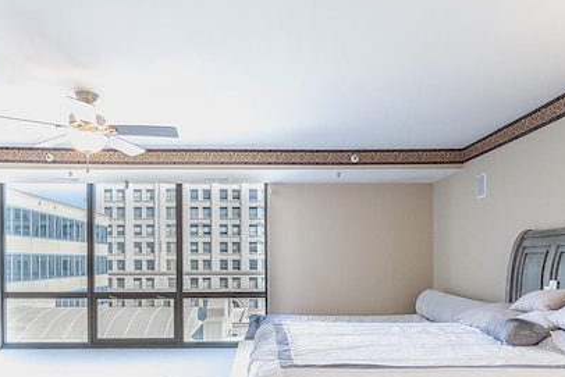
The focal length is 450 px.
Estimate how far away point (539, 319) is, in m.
2.84
